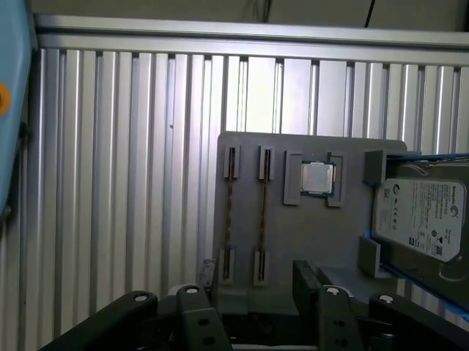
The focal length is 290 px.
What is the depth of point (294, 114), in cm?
31.6
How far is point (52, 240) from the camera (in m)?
0.320
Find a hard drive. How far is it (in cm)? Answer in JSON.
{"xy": [421, 226], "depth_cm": 23.3}
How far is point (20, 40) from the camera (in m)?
0.276
